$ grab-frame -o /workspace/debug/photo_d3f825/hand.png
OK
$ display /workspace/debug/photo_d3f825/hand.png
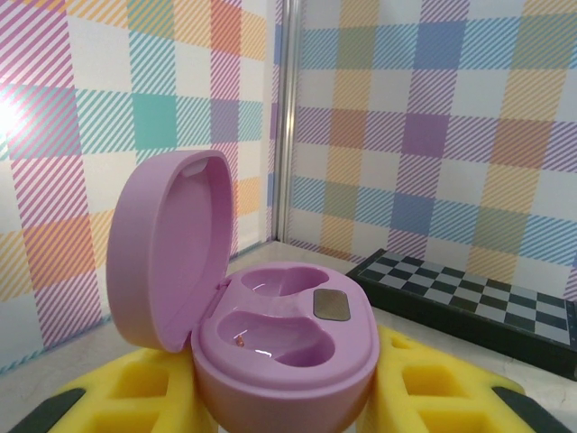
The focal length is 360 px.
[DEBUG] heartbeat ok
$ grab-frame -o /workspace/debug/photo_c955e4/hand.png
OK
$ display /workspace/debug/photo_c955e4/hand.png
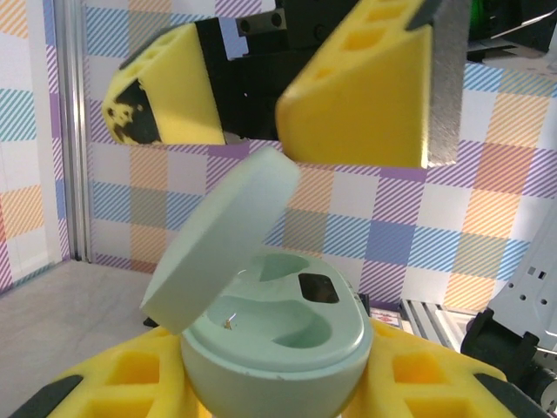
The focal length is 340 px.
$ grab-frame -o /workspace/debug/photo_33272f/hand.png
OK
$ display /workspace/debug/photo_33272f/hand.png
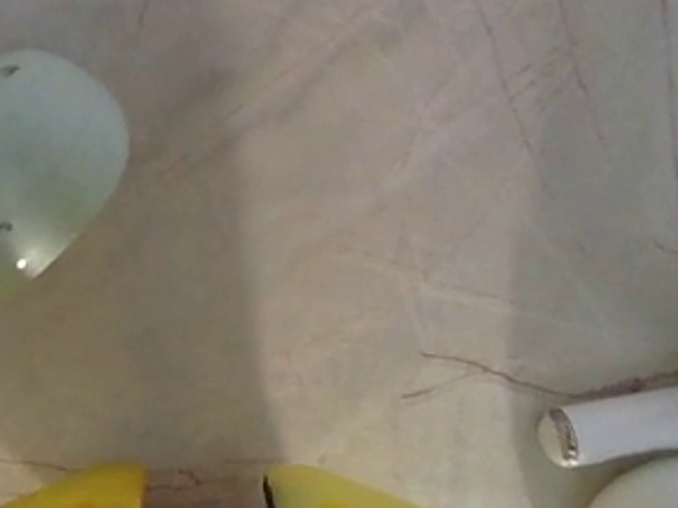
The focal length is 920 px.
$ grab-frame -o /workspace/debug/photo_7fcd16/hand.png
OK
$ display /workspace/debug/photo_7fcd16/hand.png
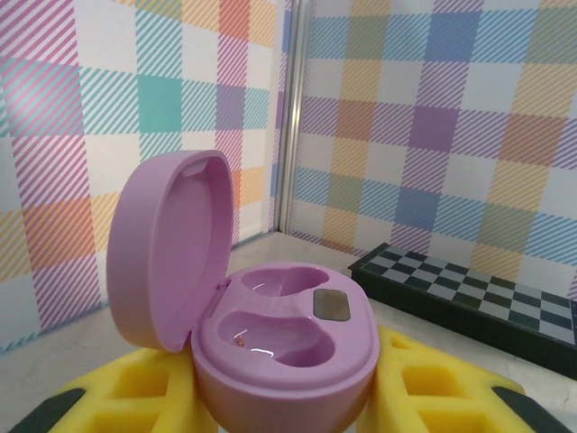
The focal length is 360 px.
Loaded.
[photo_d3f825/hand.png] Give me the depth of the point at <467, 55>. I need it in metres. Approximately 0.680 meters.
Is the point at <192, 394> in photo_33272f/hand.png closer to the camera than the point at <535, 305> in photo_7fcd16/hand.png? Yes.
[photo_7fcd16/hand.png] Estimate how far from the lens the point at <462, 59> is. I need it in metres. Approximately 0.684 meters.
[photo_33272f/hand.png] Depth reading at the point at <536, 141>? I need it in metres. Approximately 0.089 meters.
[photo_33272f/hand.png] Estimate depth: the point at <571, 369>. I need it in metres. Approximately 0.101 meters.
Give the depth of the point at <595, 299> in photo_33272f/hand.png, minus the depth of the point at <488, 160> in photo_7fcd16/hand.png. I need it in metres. -0.600 meters.
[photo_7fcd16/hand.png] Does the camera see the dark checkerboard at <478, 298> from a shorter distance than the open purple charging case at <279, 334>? No.
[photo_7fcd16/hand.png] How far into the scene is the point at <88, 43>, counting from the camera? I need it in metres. Approximately 0.460 meters.
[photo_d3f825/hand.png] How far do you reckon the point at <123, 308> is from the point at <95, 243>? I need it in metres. Approximately 0.541 meters.
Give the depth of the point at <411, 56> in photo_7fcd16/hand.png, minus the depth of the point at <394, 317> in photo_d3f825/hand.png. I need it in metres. 0.129 meters.
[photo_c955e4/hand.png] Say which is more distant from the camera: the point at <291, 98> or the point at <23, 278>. The point at <23, 278>.
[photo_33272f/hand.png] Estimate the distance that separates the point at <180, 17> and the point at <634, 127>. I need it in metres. Approximately 0.044 meters.
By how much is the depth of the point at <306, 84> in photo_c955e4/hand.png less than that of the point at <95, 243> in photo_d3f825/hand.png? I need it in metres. 0.459 meters.
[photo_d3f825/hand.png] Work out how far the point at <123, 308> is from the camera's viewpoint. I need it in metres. Approximately 0.060 meters.
